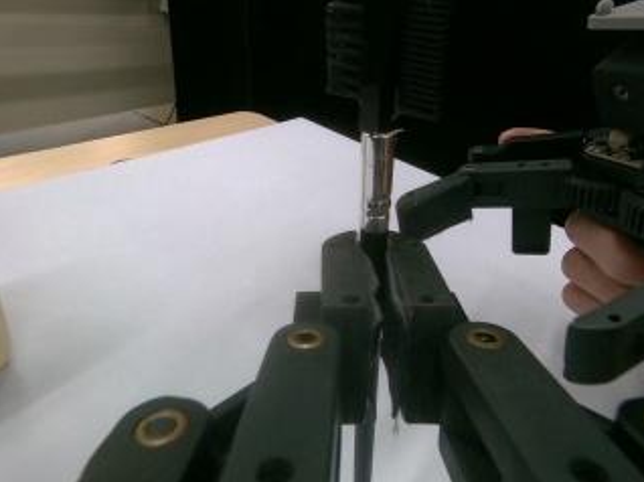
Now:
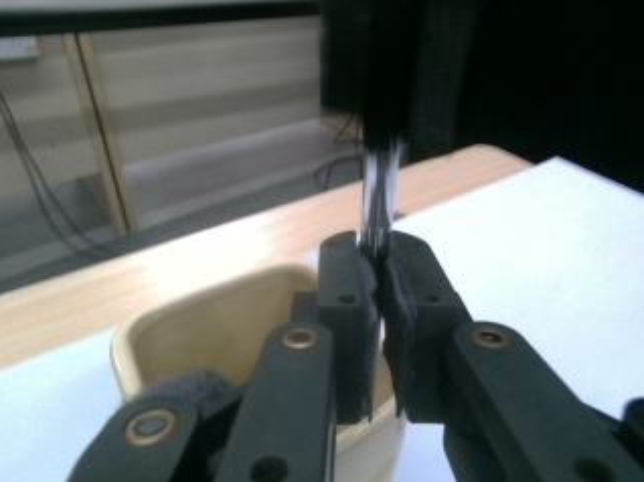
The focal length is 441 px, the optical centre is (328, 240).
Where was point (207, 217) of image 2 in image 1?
hidden
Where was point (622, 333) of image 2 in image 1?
[300, 229]
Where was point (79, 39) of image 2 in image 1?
out of view
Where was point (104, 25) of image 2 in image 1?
out of view
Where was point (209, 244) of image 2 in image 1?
out of view
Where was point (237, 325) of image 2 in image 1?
out of view
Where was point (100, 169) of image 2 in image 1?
out of view
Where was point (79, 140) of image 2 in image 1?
out of view
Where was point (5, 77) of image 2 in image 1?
out of view
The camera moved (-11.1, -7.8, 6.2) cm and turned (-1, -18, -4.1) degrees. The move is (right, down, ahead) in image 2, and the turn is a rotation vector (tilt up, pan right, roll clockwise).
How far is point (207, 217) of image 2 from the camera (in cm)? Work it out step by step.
Same point in image 1: hidden, so can't triangulate
Depth: about 157.0 cm
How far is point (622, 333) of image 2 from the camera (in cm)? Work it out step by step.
Same point in image 1: (300, 229)
Lens distortion: small
Corrected for the turn = (300, 229) rotated by (1, 18, 4.1) degrees = (442, 224)
Shift in x = 442 - 622 = -180 px
Pixels from centre = 442 - 328 = 114 px
Depth = (focal length * move right - pixels from centre * move ahead) / shift = (441 * (-11.1) - 114 * 6.2) / (-180) = (-4895.1 - 706.8) / (-180) = -5601.9 / (-180) = 31.1 cm
